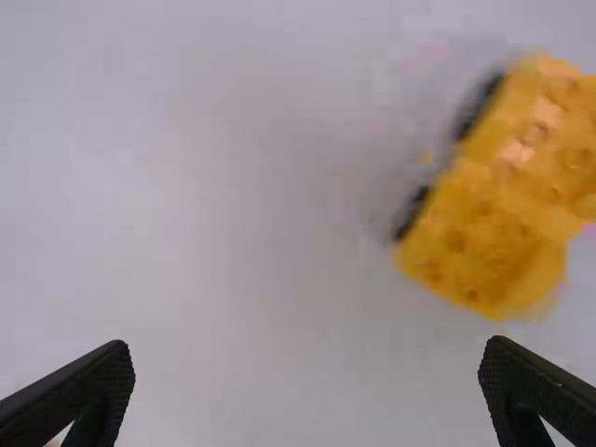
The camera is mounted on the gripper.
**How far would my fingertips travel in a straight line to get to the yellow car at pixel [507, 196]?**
96 mm

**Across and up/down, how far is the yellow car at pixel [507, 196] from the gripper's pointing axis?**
right by 75 mm, up by 24 mm

